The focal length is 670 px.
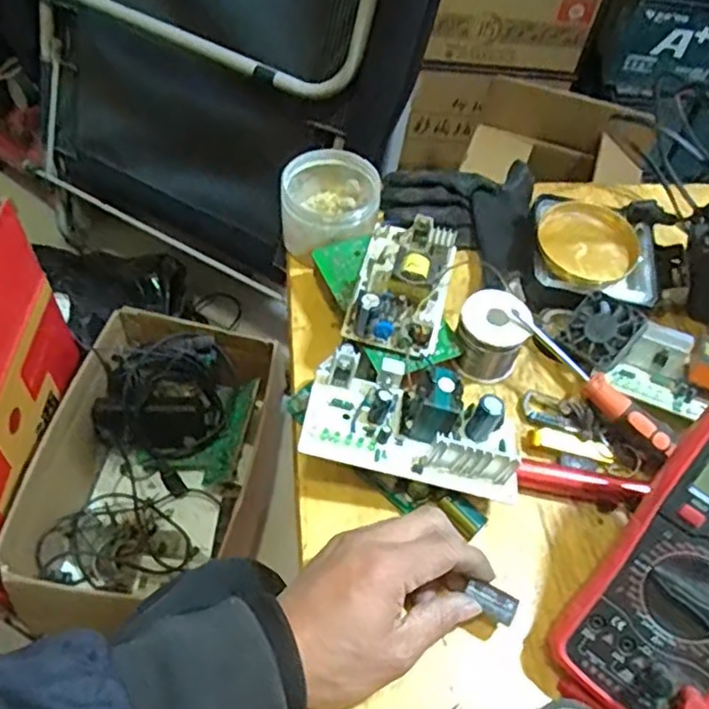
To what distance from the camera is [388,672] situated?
1.173 ft

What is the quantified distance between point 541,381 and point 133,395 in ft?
2.078

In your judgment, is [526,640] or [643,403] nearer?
[526,640]

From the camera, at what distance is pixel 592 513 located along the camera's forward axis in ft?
1.535

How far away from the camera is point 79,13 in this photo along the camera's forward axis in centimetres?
91.9

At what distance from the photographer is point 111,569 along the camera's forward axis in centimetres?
90.2

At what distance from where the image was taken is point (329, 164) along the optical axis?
1.924ft

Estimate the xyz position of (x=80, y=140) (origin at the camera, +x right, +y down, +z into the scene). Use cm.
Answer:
(-42.4, -33.1, 103.5)

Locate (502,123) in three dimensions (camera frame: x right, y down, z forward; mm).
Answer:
(267, -416, 1206)

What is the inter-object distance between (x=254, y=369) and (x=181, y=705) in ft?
2.341

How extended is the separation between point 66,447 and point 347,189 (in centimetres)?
52.7

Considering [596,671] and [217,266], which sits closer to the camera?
[596,671]

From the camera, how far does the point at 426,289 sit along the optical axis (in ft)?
1.629

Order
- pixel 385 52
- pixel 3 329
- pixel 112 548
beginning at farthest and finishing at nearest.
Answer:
pixel 112 548
pixel 3 329
pixel 385 52

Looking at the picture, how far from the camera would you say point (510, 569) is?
44.0cm

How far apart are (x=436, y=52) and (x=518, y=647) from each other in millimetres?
1053

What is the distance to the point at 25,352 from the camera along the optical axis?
85.2 cm

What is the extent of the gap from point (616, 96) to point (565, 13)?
0.165 metres

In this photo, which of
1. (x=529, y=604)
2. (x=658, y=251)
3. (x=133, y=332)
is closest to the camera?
(x=529, y=604)

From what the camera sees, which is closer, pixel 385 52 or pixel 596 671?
pixel 596 671

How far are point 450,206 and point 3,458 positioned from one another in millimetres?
608

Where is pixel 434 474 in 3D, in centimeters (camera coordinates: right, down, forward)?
(5.3, 7.9, 44.0)

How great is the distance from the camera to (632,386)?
0.494 metres
